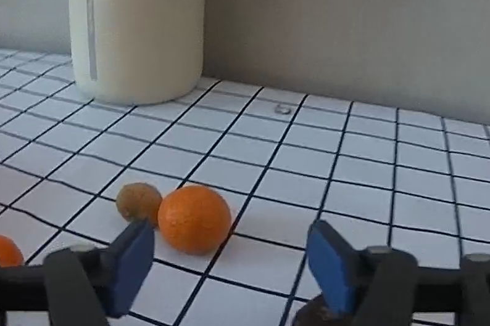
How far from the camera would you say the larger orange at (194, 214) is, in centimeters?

Depth: 24.2 centimeters.

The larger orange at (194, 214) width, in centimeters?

4.1 centimeters

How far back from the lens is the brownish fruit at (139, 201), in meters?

Maybe 0.264 meters.

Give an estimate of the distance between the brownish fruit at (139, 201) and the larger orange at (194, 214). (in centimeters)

It's about 4.1 centimeters.

